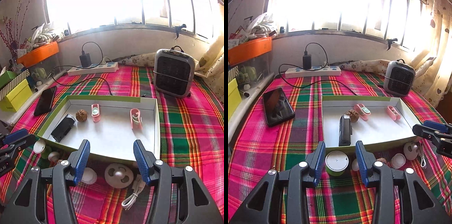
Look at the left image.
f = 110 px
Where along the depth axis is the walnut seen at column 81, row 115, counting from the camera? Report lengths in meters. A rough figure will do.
0.23
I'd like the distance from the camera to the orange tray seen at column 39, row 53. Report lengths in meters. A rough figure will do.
0.38
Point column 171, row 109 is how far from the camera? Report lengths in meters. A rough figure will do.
0.24
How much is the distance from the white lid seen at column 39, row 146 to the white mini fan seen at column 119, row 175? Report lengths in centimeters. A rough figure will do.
16
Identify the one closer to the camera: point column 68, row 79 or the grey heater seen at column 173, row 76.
grey heater seen at column 173, row 76
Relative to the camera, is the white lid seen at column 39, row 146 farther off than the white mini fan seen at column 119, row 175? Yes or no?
Yes.
